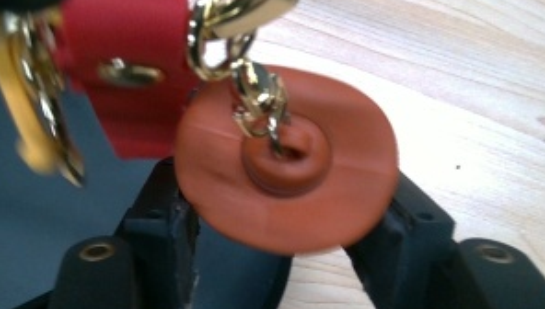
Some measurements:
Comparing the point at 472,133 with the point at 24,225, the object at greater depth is the point at 472,133.
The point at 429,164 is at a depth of 8.4 inches.
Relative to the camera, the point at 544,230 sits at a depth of 8.4 inches.
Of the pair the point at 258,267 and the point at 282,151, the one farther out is the point at 258,267.
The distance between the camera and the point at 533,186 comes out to 8.5 inches.
